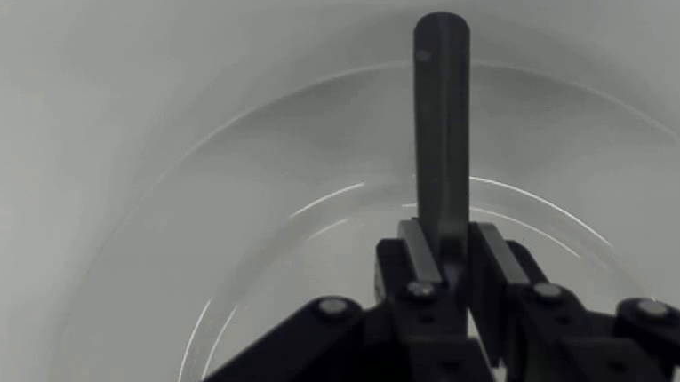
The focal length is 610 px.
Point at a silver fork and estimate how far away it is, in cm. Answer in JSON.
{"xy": [443, 127], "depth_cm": 16.4}
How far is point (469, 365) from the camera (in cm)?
9.6
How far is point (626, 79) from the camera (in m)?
0.228
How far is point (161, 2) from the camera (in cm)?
23.2
